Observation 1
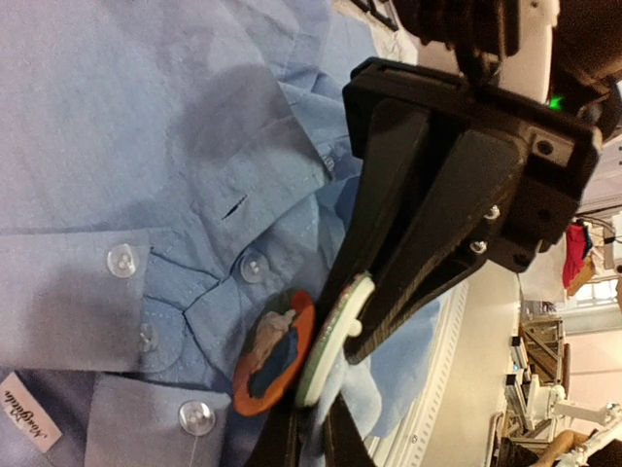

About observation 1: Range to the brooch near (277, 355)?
0.089 m

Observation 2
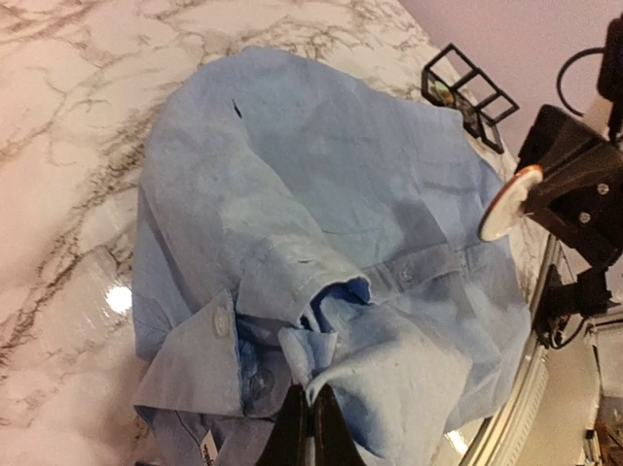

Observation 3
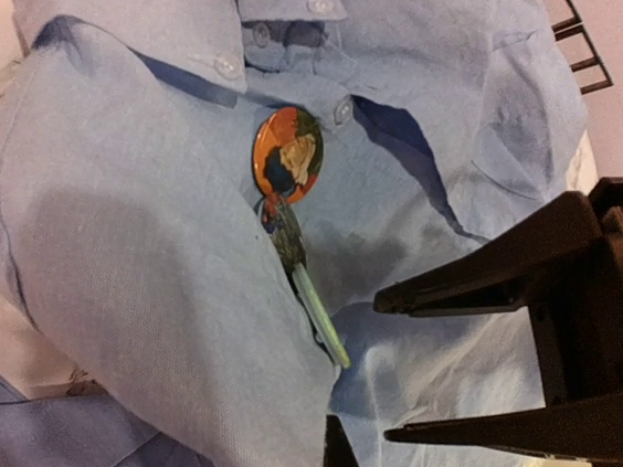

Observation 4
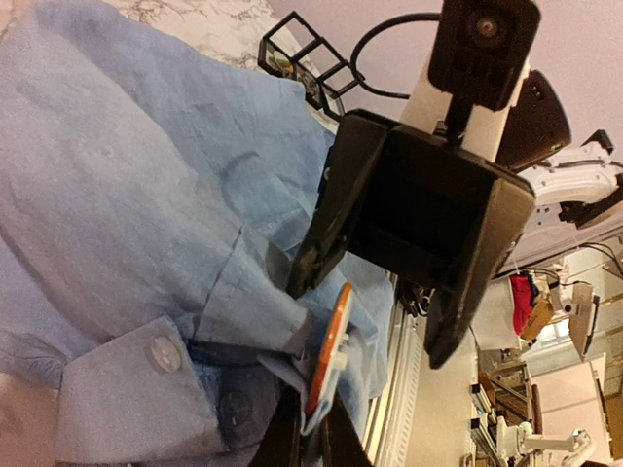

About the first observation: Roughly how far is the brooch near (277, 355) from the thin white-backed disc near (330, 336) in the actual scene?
0.017 m

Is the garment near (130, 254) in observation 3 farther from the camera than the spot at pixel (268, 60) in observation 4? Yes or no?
no

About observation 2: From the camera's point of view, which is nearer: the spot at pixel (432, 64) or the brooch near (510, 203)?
the brooch near (510, 203)

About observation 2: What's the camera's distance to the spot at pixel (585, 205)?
0.146 m

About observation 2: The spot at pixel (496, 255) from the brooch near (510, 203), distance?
0.349 m

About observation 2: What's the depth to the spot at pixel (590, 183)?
0.126 m

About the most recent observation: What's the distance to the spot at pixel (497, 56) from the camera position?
0.102 m

